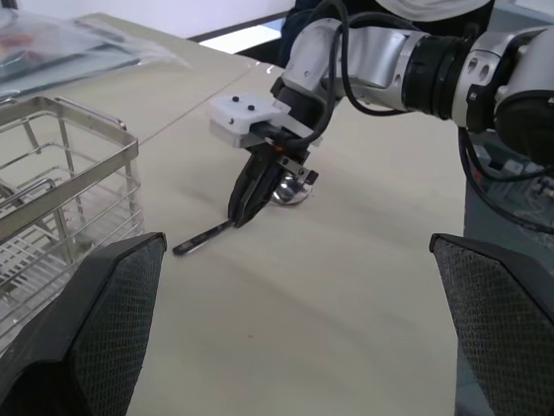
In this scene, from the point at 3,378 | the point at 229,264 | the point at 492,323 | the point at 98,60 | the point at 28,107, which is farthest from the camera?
the point at 98,60

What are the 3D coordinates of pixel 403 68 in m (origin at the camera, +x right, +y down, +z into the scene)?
(0.096, -0.106, 0.302)

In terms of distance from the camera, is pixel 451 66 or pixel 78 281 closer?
pixel 78 281

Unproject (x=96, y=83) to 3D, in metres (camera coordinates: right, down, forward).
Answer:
(-0.272, -0.188, 0.581)

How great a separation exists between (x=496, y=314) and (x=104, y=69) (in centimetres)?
65.6

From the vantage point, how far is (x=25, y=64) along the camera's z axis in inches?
20.96

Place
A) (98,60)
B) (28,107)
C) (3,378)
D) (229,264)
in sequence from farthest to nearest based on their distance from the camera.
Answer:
(98,60) > (229,264) > (28,107) > (3,378)

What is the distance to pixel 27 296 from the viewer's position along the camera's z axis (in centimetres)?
22.4

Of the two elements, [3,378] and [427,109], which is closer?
[3,378]

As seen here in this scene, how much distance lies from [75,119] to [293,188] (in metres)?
0.221

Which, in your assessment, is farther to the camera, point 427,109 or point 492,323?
point 427,109

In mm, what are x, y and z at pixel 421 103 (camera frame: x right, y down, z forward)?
(110, -80, 305)

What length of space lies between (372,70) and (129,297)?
0.937ft

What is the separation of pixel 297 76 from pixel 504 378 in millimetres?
302

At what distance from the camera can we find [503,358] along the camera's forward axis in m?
0.073

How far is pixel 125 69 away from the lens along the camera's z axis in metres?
0.630

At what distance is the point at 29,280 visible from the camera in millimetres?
222

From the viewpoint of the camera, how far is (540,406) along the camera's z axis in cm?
6.3

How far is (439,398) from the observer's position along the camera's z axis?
27.3cm

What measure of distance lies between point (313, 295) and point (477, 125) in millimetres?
180

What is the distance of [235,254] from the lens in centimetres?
35.1

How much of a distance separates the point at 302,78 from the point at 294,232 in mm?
143

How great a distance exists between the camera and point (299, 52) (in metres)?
0.341
